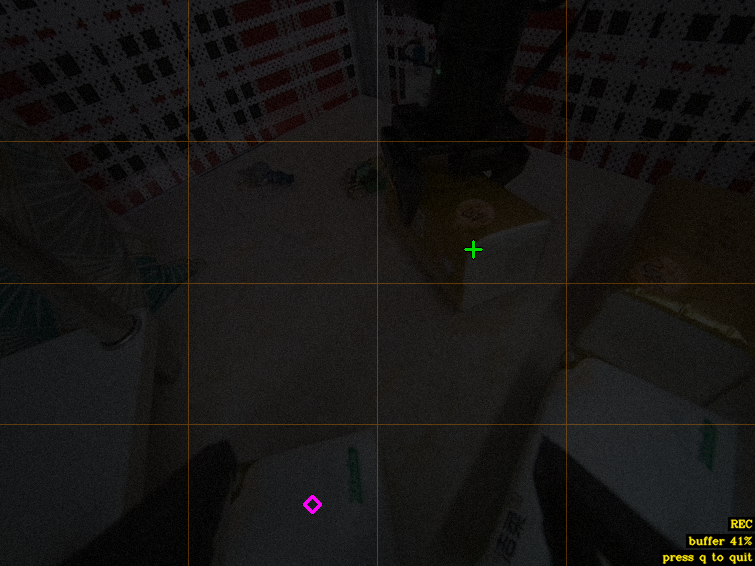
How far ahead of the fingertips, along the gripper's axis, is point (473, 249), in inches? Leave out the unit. 6
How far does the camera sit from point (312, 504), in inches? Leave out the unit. 7
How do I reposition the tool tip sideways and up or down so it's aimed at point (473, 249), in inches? right: 3, then up: 0
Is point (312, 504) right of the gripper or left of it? left
